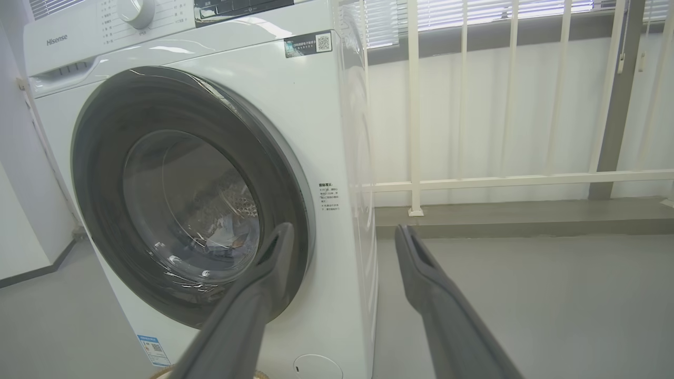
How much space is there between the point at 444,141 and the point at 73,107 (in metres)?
1.122

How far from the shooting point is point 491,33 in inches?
35.82

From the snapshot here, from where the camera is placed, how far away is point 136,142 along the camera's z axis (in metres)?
0.429

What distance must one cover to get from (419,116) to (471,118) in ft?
0.650

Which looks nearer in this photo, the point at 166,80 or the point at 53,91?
the point at 166,80

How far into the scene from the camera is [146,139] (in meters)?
0.434

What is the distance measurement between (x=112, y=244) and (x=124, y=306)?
18.9cm

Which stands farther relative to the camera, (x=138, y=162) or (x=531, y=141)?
(x=531, y=141)

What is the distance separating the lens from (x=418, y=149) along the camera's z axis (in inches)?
42.22

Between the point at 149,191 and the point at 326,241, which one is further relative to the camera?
the point at 149,191

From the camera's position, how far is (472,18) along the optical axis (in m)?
0.885

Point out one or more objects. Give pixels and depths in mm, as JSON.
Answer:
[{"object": "white washing machine", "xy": [310, 121], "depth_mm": 363}, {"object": "white railing", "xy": [474, 183], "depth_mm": 1076}, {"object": "light blue clothes", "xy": [229, 240], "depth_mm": 540}]

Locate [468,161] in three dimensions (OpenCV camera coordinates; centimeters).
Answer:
(56.2, -11.0, 109.1)

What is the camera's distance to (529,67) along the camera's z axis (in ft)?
3.034

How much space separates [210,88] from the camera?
13.27 inches

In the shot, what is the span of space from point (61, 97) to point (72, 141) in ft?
0.301

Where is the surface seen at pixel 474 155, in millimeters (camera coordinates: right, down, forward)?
(579, -135, 1076)

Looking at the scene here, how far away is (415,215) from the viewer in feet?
3.789
